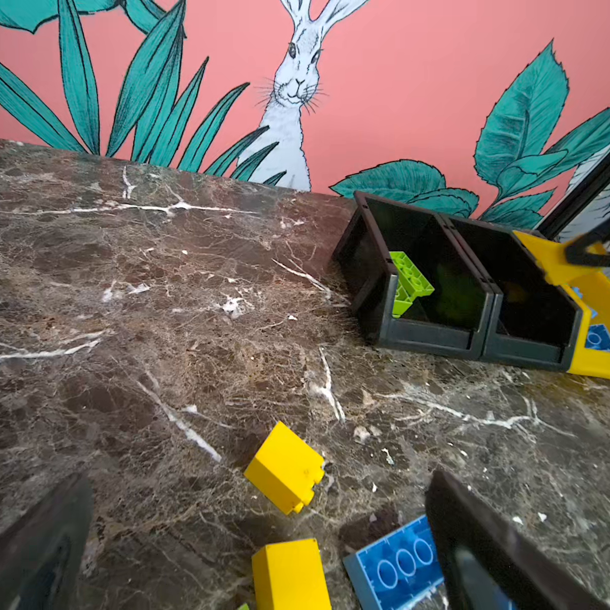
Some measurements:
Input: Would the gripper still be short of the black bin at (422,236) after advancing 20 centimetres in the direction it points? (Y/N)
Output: Y
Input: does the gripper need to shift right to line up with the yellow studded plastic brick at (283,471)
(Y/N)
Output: Y
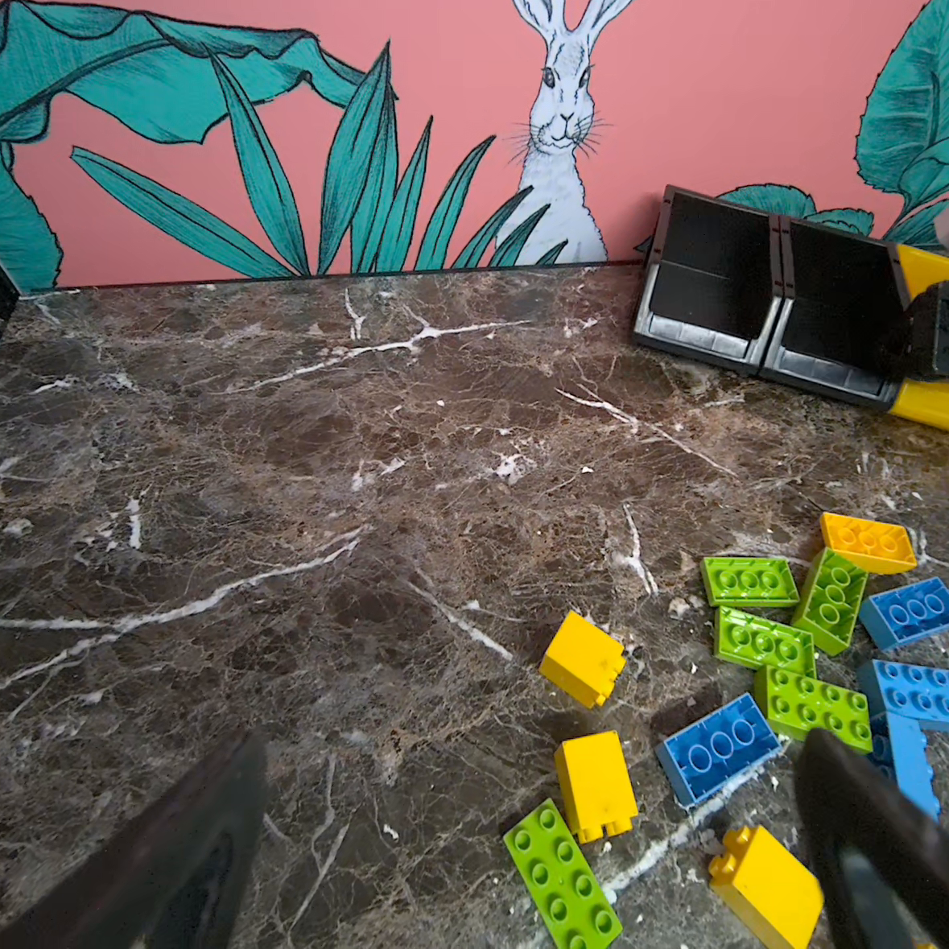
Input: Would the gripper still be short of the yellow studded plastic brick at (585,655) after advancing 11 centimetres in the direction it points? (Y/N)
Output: Y
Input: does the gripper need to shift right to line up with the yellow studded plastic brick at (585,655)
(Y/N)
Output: Y
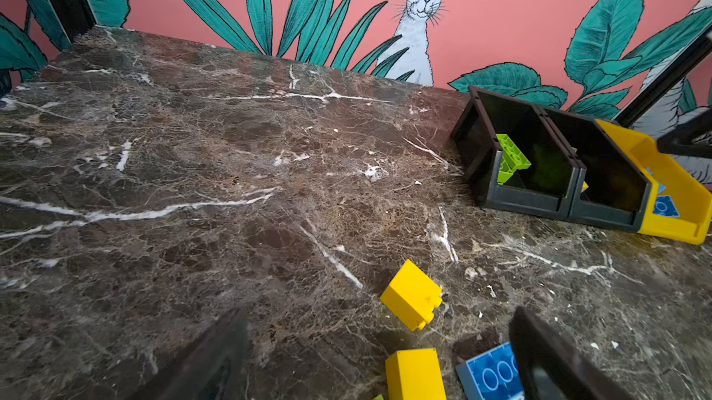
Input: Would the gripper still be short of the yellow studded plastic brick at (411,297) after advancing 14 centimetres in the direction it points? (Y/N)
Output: N
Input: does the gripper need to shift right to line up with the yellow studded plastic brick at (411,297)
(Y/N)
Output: Y
